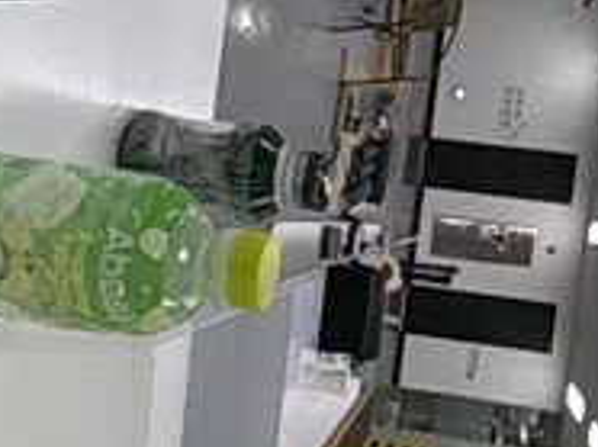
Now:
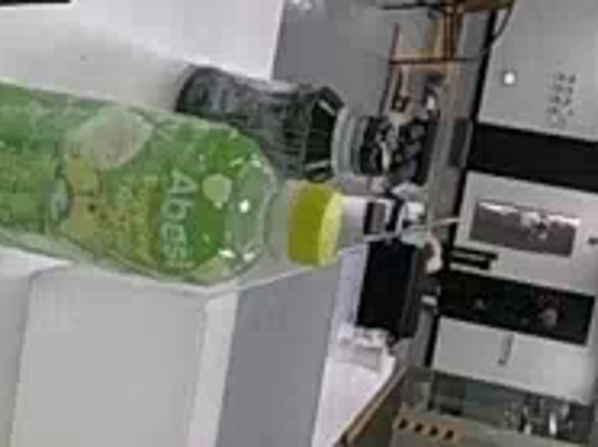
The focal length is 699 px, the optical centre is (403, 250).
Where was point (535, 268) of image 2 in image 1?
[496, 280]
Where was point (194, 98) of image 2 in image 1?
[134, 142]
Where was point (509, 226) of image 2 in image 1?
[469, 239]
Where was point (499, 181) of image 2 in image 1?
[456, 195]
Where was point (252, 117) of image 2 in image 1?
[193, 159]
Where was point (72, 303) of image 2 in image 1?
[17, 358]
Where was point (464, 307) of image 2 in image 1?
[428, 322]
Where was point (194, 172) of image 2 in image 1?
[129, 226]
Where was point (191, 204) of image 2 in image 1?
[128, 258]
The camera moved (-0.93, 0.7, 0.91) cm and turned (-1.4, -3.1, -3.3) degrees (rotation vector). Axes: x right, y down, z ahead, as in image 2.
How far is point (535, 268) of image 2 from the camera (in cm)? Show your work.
Same point in image 1: (496, 280)
Lens distortion: small
Corrected for the turn = (496, 280) rotated by (1.4, 3.1, 3.3) degrees = (533, 270)
Disparity in x = 533 - 535 = -2 px, too small to triangulate
Estimated depth: about 715.7 cm
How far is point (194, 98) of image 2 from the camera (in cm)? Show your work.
Same point in image 1: (134, 142)
Lens distortion: small
Corrected for the turn = (134, 142) rotated by (1.4, 3.1, 3.3) degrees = (183, 113)
Disparity in y = 113 - 98 = 15 px
Pixels from centre = 113 - 250 = -137 px
Depth = (focal length * move down - pixels from centre * move ahead) / disparity = (699 * 0.7 - (-137) * 0.91) / 15 = (489.3 - (-124.67)) / 15 = 613.97 / 15 = 40.9 cm
